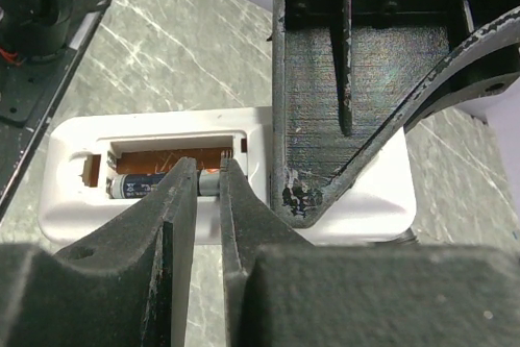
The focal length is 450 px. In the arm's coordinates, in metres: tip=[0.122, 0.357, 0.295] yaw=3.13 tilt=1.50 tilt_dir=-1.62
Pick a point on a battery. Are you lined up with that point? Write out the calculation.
Battery: at (130, 186)
Going straight down, the gripper lands at: (58, 323)
Error right in the picture ≈ -0.019 m, after correcting for the viewing angle (in raw pixels, the point is right of the landing spot)
Error up in the picture ≈ 0.001 m
Picture right, in the arm's axes = (cos(yaw), sin(yaw)) = (cos(3.13), sin(3.13)) = (-1.000, 0.012)
Picture up, in the arm's axes = (-sin(yaw), cos(yaw)) = (-0.012, -1.000)
Move = error right × picture right + error up × picture up = -0.019 × (-1.000, 0.012) + 0.001 × (-0.012, -1.000) = (0.019, -0.001) m
New position = tip + move = (0.122, 0.357) + (0.019, -0.001) = (0.141, 0.356) m
Length of the move = √(0.019² + (-0.001)²) = 0.019 m
Lined up (within 0.02 m)? 0.019 < 0.02, so yes
